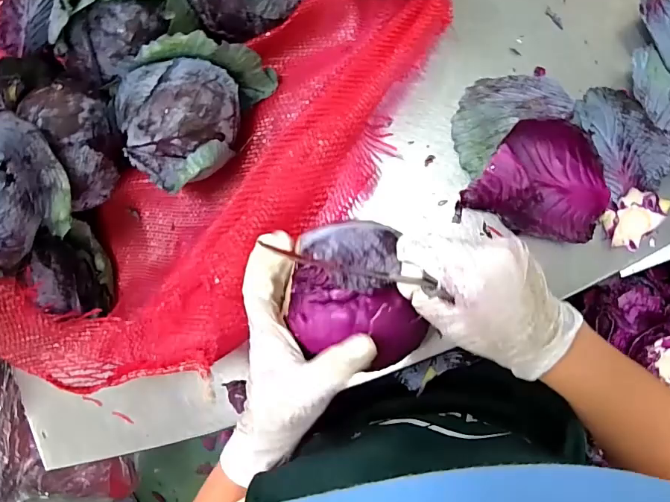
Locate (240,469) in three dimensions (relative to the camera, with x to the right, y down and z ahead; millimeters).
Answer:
(-75, 175, 332)

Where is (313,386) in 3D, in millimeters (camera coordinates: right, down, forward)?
(-15, 96, 316)

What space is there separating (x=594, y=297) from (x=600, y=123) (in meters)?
0.317

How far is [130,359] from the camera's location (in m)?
0.414

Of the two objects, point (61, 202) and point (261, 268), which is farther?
point (61, 202)

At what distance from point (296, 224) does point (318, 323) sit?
13.5cm

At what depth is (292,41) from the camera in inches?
19.14

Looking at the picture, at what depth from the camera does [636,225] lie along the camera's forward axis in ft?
1.240

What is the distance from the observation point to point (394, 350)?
33.8cm

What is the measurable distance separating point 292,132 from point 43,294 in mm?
301

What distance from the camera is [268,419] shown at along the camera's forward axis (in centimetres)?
32.5

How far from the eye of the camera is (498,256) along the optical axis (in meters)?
0.269

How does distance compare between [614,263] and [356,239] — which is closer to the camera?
[356,239]

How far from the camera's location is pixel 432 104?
0.458 meters

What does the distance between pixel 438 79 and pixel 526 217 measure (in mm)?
173

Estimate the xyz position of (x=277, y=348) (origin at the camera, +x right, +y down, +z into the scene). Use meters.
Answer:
(-0.042, 0.073, 0.335)

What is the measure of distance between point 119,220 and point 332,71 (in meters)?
0.303

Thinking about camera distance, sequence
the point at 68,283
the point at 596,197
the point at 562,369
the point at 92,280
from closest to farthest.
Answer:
the point at 562,369 < the point at 596,197 < the point at 68,283 < the point at 92,280

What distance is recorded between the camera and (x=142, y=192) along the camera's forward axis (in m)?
0.502

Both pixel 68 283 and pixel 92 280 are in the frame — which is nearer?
pixel 68 283

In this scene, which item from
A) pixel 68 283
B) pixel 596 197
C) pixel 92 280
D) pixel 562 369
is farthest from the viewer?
pixel 92 280

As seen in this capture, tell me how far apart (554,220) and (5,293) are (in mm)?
540

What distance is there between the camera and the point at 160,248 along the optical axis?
497 millimetres
